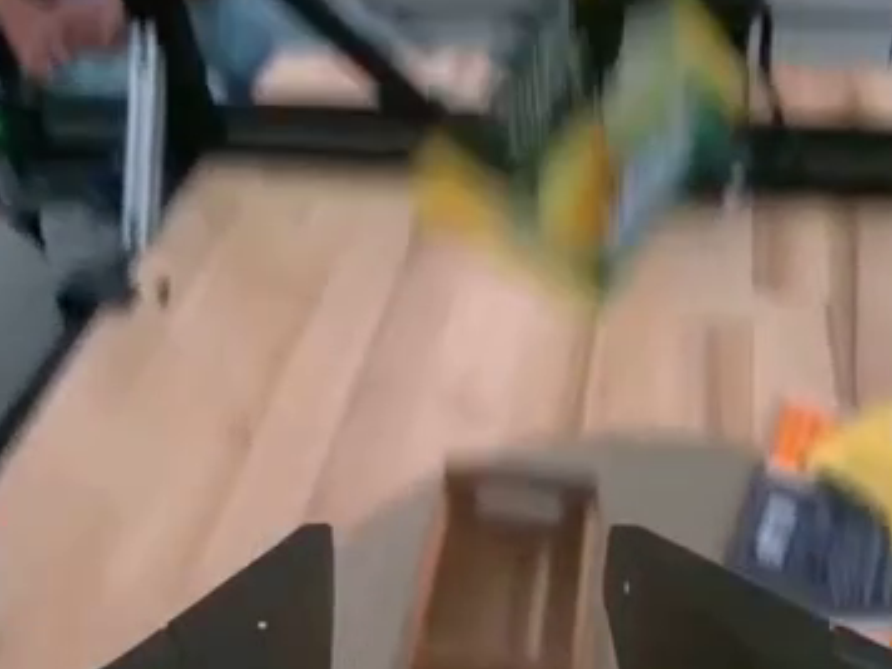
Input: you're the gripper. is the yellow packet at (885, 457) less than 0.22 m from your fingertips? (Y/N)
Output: N
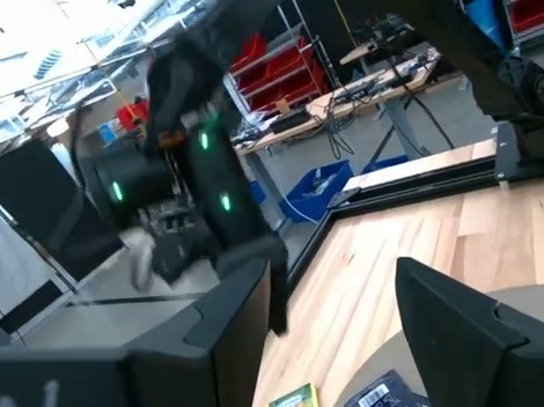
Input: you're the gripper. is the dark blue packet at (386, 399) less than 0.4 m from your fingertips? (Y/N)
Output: Y
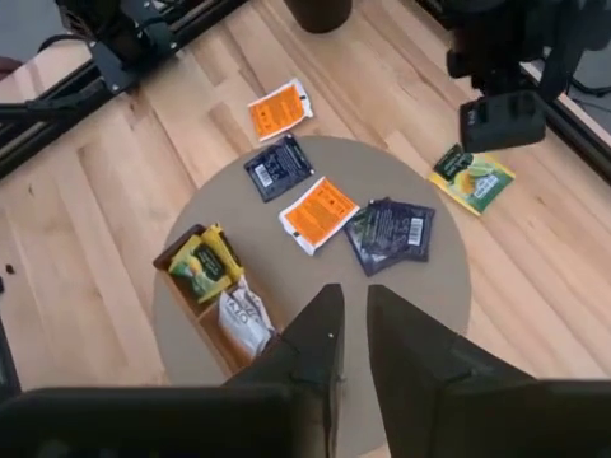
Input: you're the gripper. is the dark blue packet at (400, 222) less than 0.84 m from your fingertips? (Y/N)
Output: Y
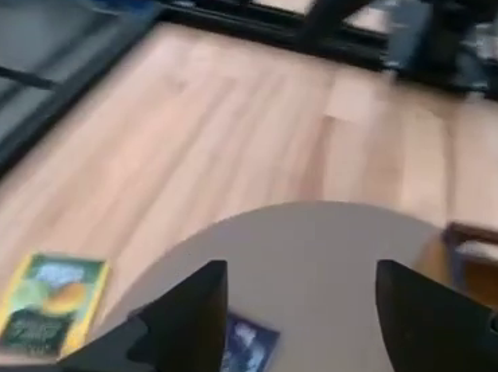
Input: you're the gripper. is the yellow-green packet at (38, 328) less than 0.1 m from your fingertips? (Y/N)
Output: N
